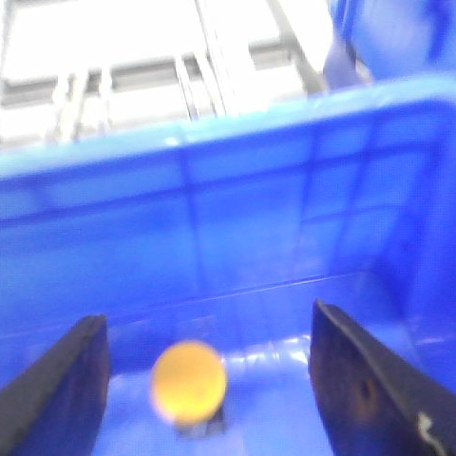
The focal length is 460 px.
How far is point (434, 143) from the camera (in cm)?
23.6
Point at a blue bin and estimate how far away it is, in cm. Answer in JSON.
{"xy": [359, 199], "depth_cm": 27.7}
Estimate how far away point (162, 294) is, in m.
0.326
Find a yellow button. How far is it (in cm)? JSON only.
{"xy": [188, 375], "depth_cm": 23.9}
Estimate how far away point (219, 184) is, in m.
0.246
